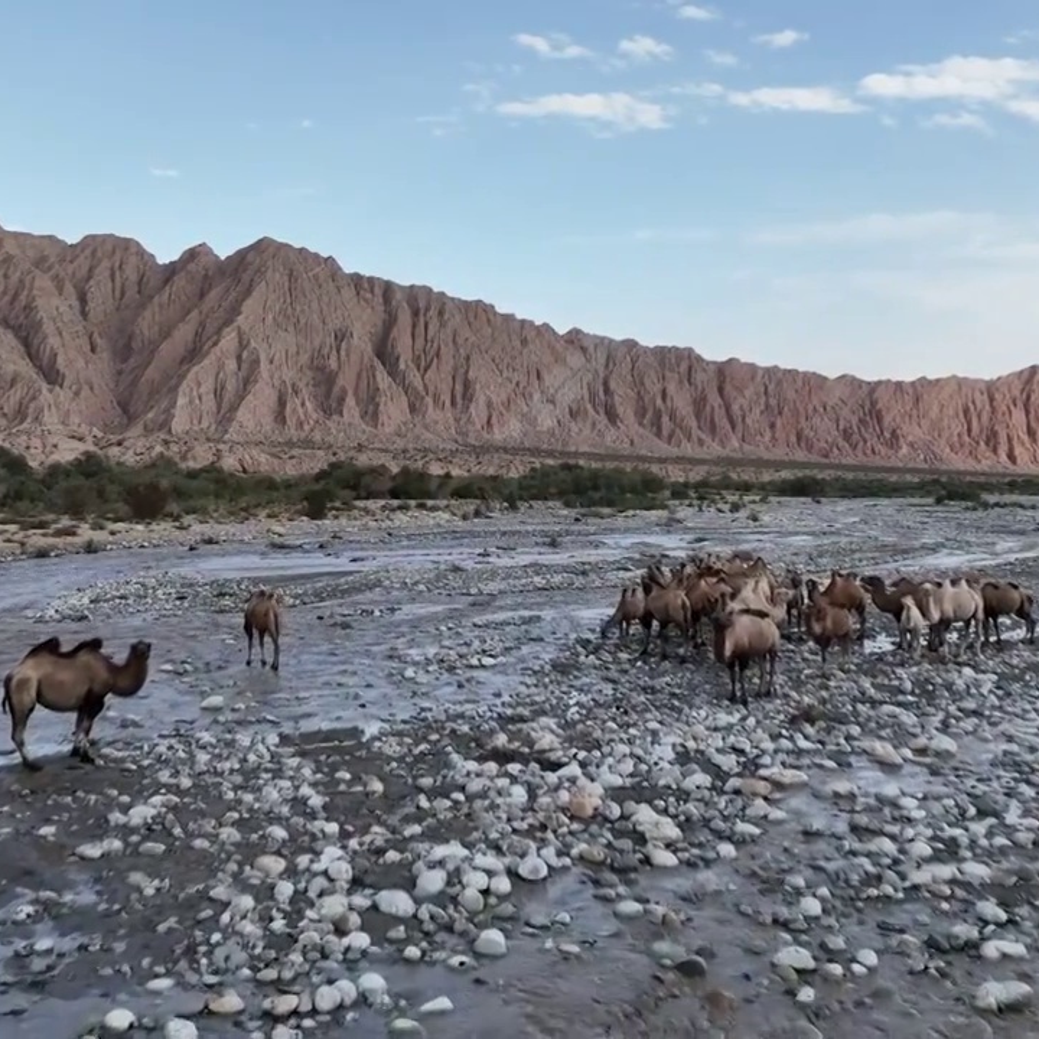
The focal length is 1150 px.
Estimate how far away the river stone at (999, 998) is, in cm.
574.6
